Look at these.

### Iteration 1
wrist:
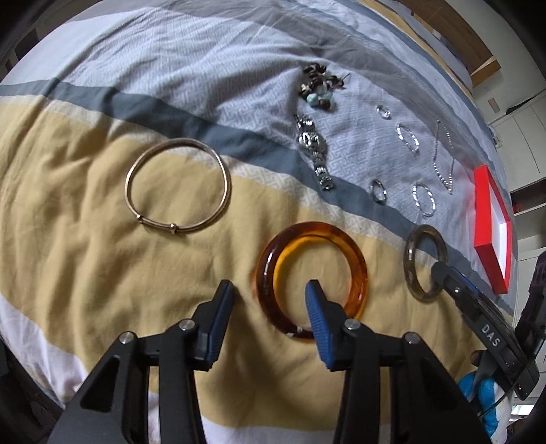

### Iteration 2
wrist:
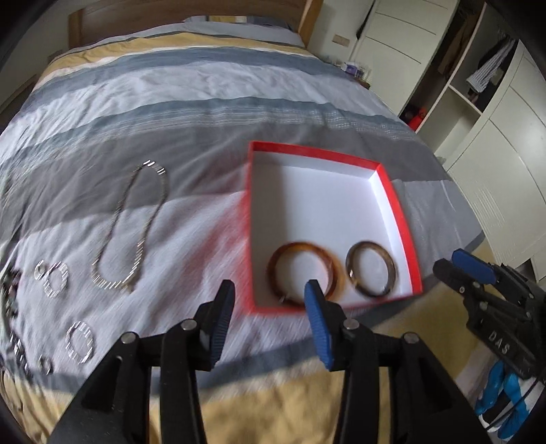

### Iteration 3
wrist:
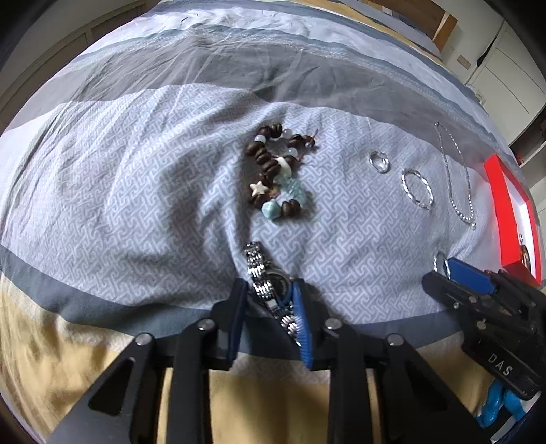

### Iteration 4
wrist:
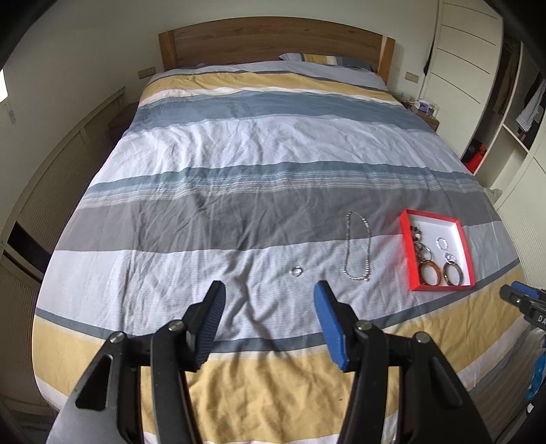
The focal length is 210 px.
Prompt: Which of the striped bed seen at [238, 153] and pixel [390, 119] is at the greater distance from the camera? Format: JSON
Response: {"estimate": "pixel [390, 119]"}

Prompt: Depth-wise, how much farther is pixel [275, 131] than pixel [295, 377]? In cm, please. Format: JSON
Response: {"estimate_cm": 40.0}

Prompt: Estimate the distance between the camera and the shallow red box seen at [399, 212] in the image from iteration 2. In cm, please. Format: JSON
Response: {"estimate_cm": 24.8}

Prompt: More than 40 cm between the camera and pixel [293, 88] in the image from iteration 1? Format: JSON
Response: {"estimate": false}

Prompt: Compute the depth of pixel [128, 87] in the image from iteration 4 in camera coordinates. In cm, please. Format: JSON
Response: {"estimate_cm": 120.7}

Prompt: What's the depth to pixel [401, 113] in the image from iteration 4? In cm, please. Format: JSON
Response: {"estimate_cm": 90.2}

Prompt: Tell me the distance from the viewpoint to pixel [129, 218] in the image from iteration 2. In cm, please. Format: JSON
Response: {"estimate_cm": 19.8}

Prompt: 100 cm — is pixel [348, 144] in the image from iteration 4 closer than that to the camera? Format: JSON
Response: {"estimate": true}

